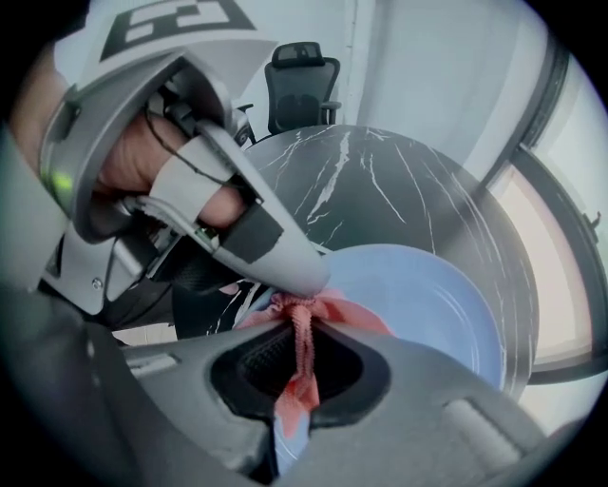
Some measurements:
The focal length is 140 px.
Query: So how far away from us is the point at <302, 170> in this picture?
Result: Depth: 0.228 m.
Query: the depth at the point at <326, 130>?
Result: Approximately 0.353 m.
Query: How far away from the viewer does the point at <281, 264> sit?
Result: The point at <281, 264> sits about 0.063 m away.
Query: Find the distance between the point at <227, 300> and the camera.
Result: It's 0.120 m away.
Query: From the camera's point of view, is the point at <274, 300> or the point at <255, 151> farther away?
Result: The point at <255, 151> is further.
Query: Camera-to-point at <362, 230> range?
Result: 0.161 m from the camera.
